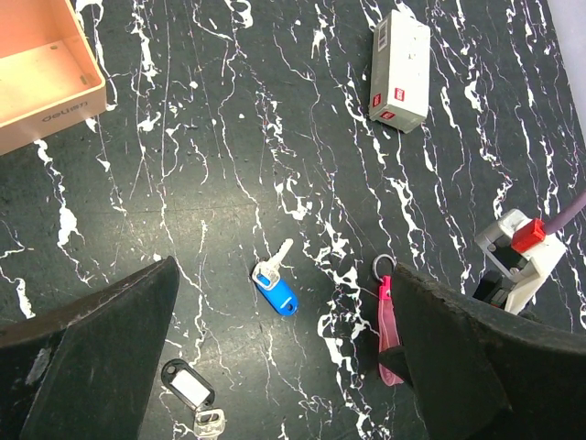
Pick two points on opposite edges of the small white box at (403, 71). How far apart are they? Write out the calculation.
True span ≈ 6.1 cm
Edge pixels: (371, 69), (429, 73)
Span in pixels = √((429 - 371)² + (73 - 69)²) = 58 px
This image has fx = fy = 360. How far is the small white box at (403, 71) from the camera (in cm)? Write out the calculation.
Distance from the camera = focal length · true span / span in pixels = 360 · 6.1 / 58 = 37.9 cm
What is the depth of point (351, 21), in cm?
39.6
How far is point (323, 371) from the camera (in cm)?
33.2
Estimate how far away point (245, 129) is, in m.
0.33
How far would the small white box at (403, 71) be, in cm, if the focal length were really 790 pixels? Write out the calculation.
Distance from the camera = focal length · true span / span in pixels = 790 · 6.1 / 58 = 83.1 cm
